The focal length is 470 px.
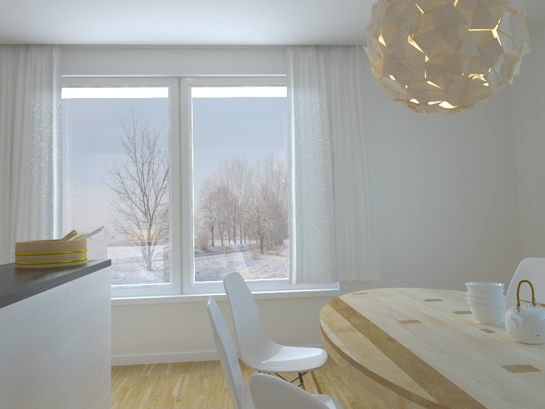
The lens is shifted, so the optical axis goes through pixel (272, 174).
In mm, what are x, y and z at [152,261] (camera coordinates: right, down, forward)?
(-1044, 751, 4096)

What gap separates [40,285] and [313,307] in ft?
8.66

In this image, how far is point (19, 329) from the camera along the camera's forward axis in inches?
66.9

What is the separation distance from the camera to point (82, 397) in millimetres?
2379

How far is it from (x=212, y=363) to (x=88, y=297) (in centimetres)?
171

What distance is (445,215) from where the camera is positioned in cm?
426

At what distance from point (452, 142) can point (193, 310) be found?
9.05 feet

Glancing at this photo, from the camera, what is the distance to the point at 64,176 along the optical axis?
410cm

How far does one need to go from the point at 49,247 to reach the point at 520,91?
4013 mm

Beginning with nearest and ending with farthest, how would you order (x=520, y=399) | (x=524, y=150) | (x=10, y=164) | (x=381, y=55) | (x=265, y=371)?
(x=520, y=399) → (x=381, y=55) → (x=265, y=371) → (x=10, y=164) → (x=524, y=150)

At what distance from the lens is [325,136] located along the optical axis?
4144mm

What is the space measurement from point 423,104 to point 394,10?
39 cm

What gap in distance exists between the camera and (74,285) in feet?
7.53

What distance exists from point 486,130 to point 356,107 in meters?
1.25

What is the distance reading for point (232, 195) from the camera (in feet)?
13.8

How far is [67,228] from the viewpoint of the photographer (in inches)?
160

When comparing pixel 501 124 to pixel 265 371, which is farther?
pixel 501 124

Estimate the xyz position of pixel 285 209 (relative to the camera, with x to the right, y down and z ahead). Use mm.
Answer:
(112, 308, 4233)

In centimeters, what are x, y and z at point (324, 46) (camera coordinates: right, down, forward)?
(48, -116, 428)

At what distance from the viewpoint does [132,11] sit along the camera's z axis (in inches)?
135

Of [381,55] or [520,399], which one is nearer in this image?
[520,399]

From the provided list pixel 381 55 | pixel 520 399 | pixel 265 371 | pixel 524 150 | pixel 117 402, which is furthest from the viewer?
pixel 524 150

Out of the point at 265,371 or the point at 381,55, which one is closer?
the point at 381,55
